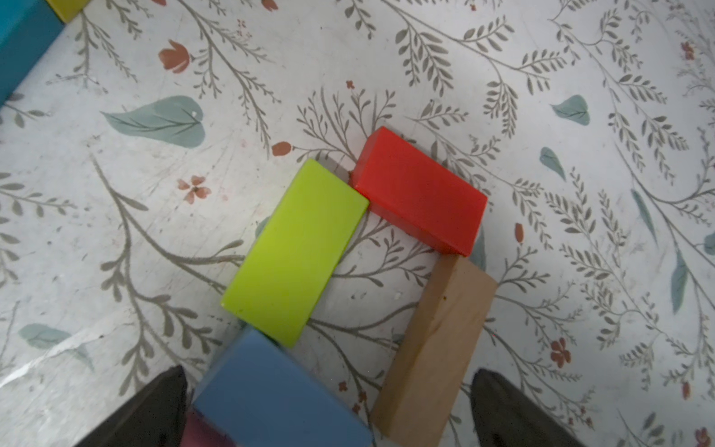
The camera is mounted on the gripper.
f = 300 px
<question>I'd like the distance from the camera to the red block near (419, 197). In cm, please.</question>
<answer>approximately 13.2 cm</answer>
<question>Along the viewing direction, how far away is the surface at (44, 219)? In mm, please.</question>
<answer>approximately 94 mm</answer>
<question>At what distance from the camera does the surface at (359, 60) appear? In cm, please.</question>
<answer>approximately 14.4 cm</answer>
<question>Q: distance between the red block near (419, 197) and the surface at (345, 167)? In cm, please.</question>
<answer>approximately 3.5 cm</answer>
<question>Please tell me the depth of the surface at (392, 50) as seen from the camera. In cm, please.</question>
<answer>approximately 15.2 cm</answer>
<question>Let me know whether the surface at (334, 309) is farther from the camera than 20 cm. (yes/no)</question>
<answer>no</answer>
